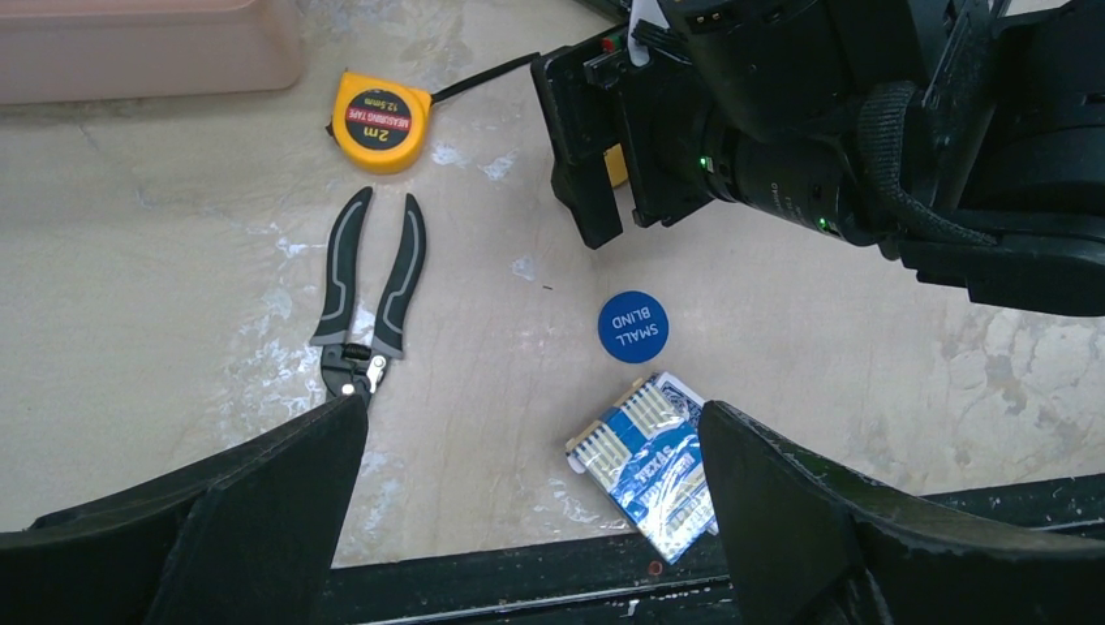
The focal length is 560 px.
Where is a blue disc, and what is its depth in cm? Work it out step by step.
Pixel: (631, 318)
Edges: (598, 327), (669, 327)
Apparent size = 669 − 598 = 71 px
Real size ≈ 4.9 cm
Depth = focal length × real size / apparent size = 560 × 4.9 / 71 = 38.6 cm
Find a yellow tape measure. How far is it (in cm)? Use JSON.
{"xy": [381, 110], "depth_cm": 35.1}
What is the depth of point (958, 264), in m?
0.160
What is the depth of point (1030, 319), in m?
0.440
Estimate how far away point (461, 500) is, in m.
0.355
